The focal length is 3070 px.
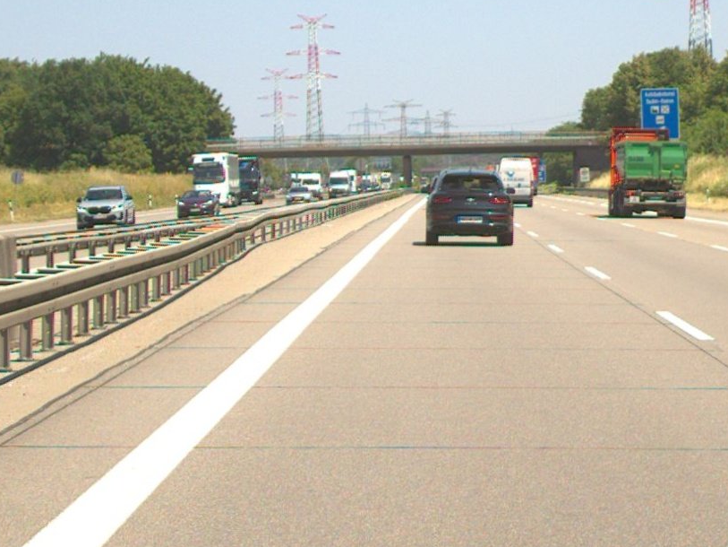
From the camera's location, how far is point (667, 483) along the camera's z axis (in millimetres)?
15283

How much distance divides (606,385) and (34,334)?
15.1 feet

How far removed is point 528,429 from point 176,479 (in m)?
3.58

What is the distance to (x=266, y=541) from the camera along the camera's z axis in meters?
12.9

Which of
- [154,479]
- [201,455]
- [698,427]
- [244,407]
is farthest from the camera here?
[244,407]

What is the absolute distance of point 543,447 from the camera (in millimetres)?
17234

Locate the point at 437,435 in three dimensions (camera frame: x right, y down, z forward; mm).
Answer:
(431, 944, 18084)

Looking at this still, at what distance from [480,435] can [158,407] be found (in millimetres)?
2729

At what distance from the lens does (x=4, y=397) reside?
2066cm

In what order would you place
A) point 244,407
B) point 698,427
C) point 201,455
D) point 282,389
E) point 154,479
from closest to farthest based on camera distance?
point 154,479, point 201,455, point 698,427, point 244,407, point 282,389

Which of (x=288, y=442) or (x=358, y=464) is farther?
(x=288, y=442)

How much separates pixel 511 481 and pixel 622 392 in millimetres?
6462

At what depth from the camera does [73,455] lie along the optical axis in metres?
16.7

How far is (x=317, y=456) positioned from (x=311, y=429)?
5.35 feet

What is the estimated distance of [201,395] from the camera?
68.4 ft

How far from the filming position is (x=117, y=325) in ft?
97.0

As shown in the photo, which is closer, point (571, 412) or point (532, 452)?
point (532, 452)

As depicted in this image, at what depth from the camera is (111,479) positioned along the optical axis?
15353mm

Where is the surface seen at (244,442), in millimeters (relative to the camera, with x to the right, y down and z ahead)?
(-677, 952, 17489)

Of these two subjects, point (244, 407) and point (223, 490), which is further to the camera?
point (244, 407)

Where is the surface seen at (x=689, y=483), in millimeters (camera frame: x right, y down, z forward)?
(1631, 1043, 15320)

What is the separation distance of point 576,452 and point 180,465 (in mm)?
2300

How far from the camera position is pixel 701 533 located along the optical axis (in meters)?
13.1
